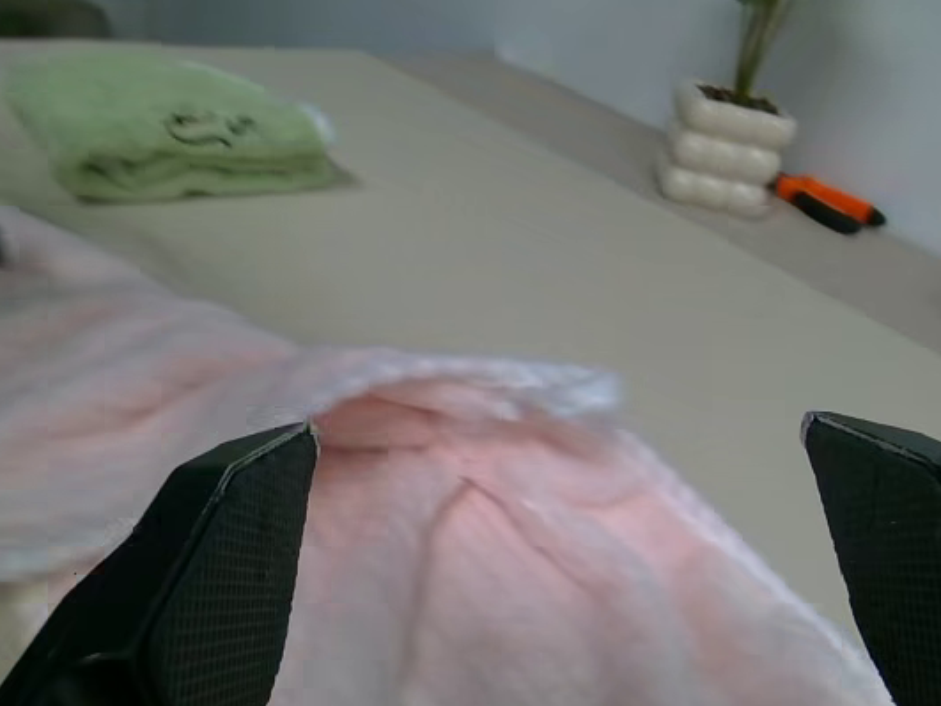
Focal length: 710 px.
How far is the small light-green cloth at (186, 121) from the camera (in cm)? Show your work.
Actual size ≈ 14.4 cm
Edge pixels: (31, 132), (309, 114)
Size in the image = sqrt((309 - 31)^2 + (132 - 114)^2) = 279 px
Depth = focal length * actual size / size in the image = 710 * 14.4 / 279 = 36.6 cm
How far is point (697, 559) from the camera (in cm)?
24.5
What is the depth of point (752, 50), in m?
0.543
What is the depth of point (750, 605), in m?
0.233
